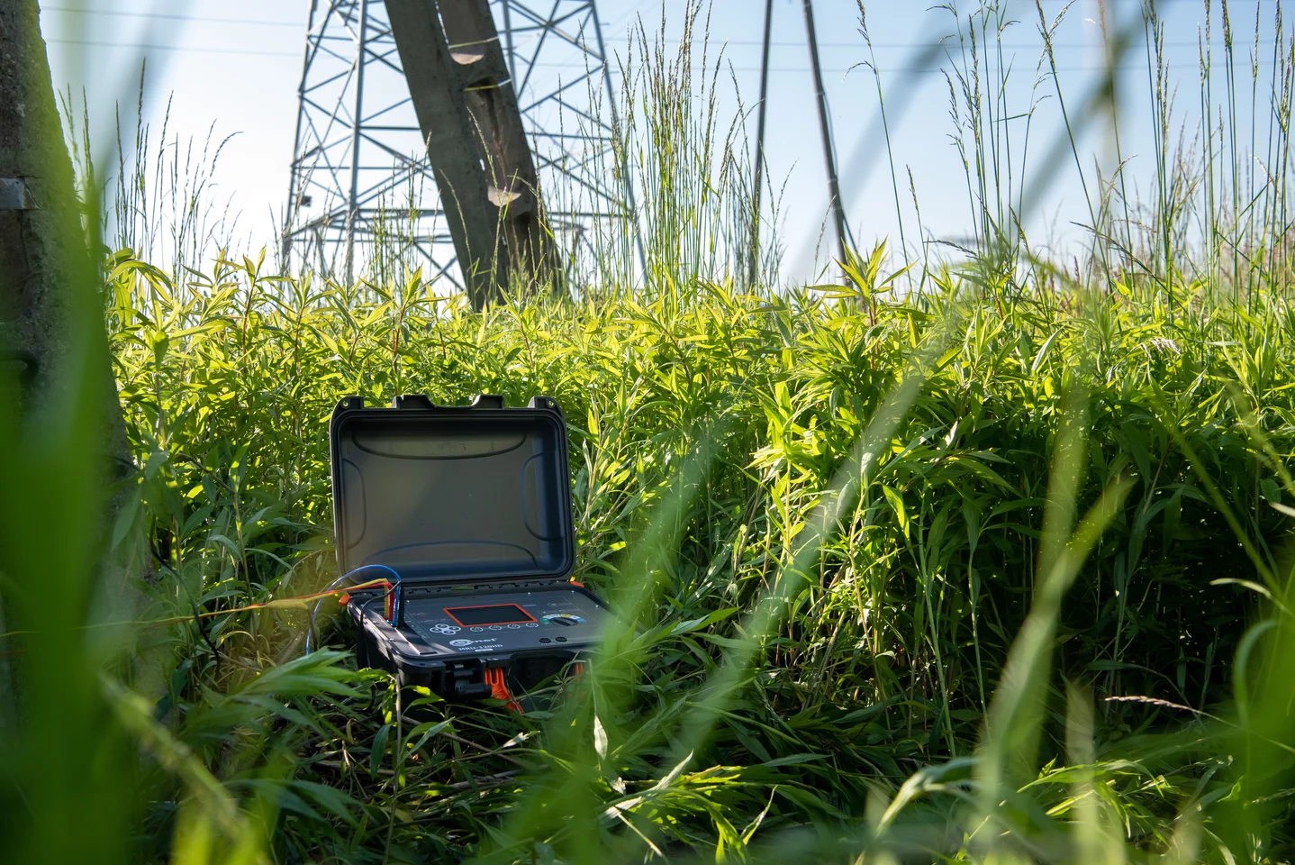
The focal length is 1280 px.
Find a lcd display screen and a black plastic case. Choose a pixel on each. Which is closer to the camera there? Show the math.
Lcd display screen: pixel (490, 615), depth: about 186.7 cm
Black plastic case: pixel (461, 541), depth: about 207.5 cm
Compare the depths: 186.7 < 207.5
Answer: lcd display screen
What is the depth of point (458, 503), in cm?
208.9
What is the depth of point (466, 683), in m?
1.66
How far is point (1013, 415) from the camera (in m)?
1.81
